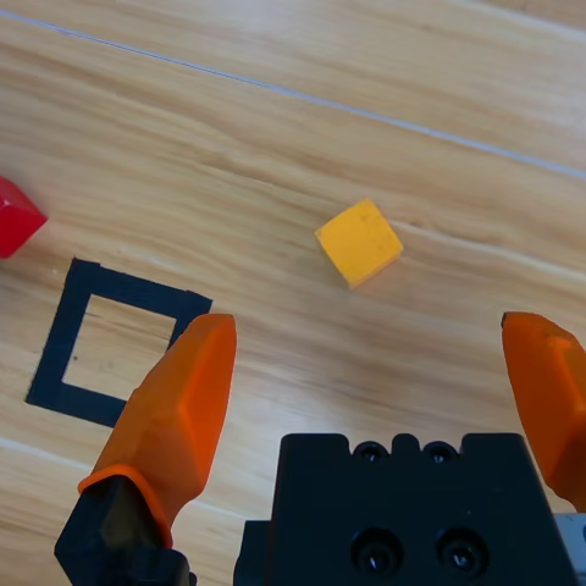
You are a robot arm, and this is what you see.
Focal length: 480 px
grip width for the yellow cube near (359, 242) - 41 millimeters
